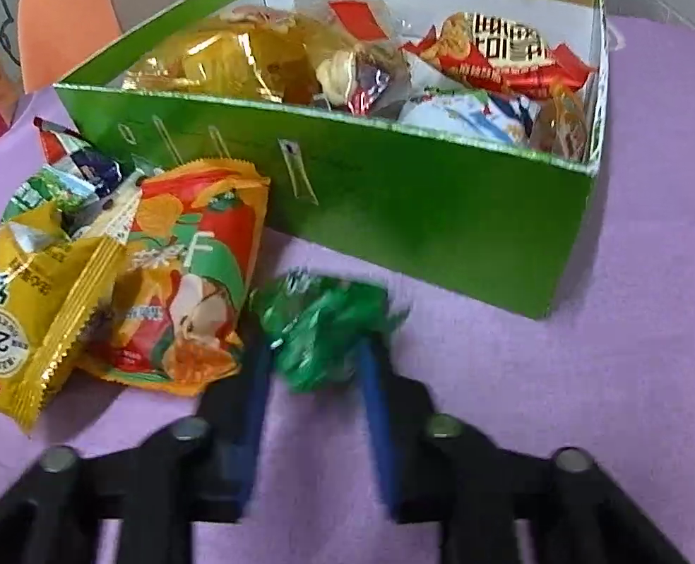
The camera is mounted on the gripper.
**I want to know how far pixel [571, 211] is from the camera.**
It's 10.2 cm away.

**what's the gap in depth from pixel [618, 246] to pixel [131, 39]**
7.5 cm more distance.

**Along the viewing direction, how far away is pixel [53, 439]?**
Pixel [53, 439] sits about 14.0 cm away.

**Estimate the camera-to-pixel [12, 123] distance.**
Maybe 35.2 cm.

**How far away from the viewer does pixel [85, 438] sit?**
Somewhere near 13.9 cm.

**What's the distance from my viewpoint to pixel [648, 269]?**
Roughly 14.8 cm from the viewpoint.

